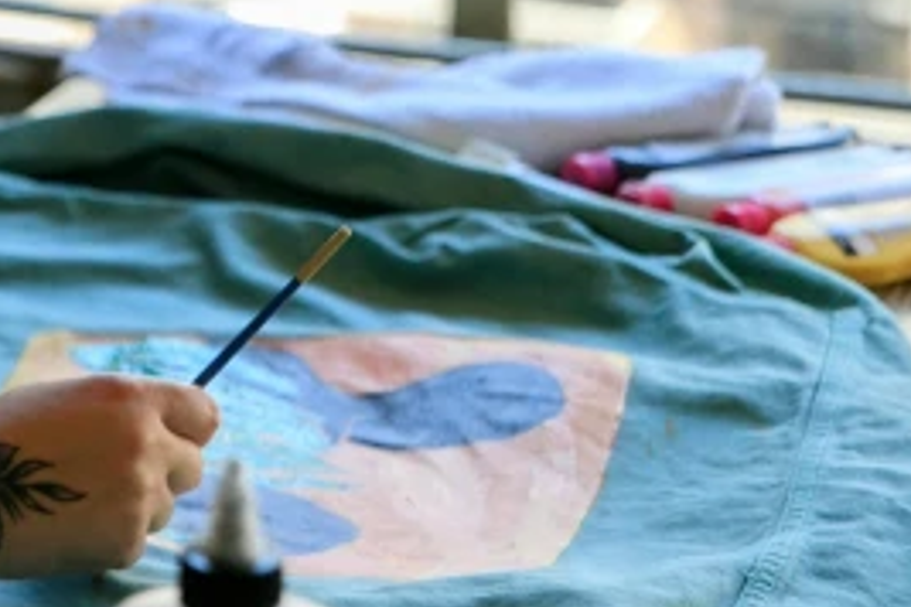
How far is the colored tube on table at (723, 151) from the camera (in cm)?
200.0
